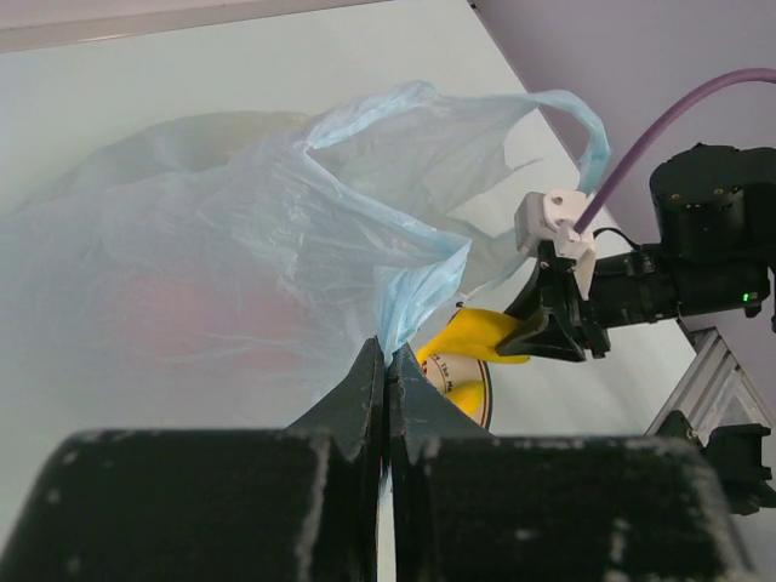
**Question:** Measure the sideways offset of the plastic bag near (187,296) from the jaws. Report lengths in cm.
**Answer:** Left 15.9 centimetres.

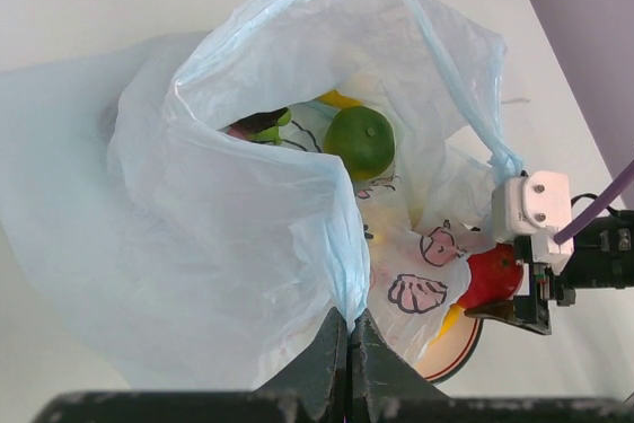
**Question:** Measure the sideways offset of the green round fruit near (359,138) from the jaws. Report lengths in cm.
**Answer:** Right 0.7 centimetres.

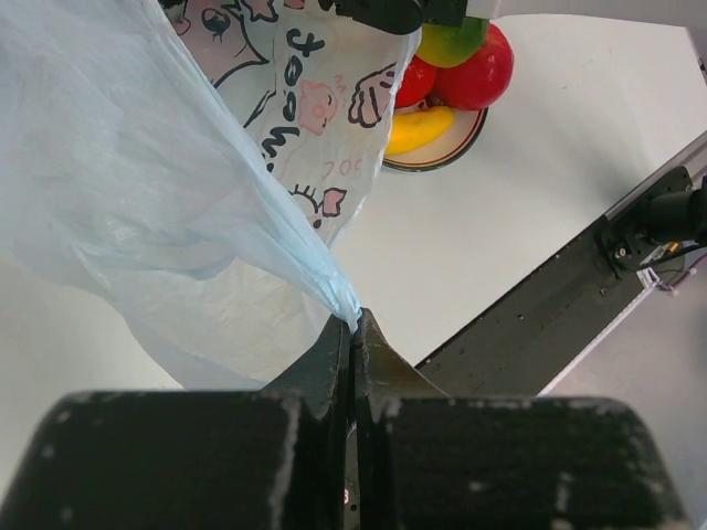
**Question:** Measure the sideways offset of the green round fruit near (447,46) from the jaws. Report lengths in cm.
**Answer:** Right 7.6 centimetres.

